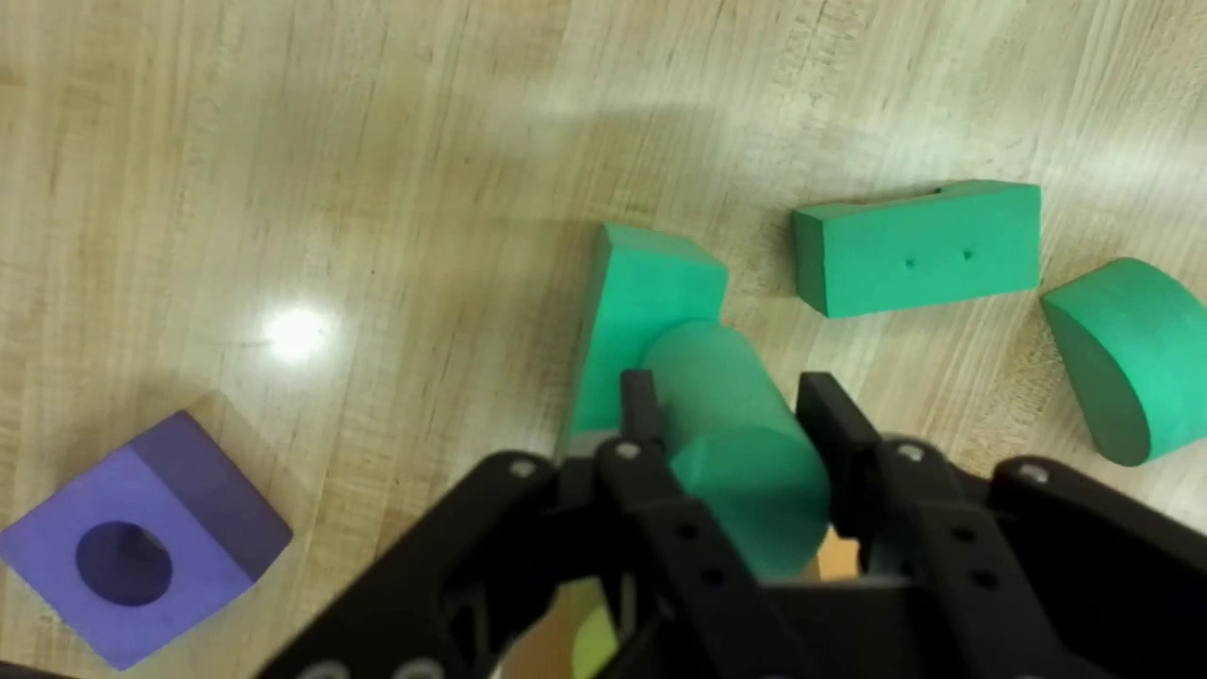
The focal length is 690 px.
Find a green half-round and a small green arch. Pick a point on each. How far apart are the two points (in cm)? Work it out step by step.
Green half-round: at (1151, 349), depth: about 25.3 cm
Small green arch: at (933, 256), depth: about 24.4 cm
Gap in the image plane: about 9.0 cm
Depth gap = 25.3 - 24.4 = 0.9 cm
Distance = sqrt(gap in the image plane^2 + depth gap^2) = sqrt(9.0^2 + 0.9^2) = 9.0 cm
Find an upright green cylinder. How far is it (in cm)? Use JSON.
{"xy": [754, 495], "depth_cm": 13.8}
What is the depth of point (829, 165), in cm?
27.3
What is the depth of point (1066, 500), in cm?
10.9
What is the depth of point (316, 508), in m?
0.315
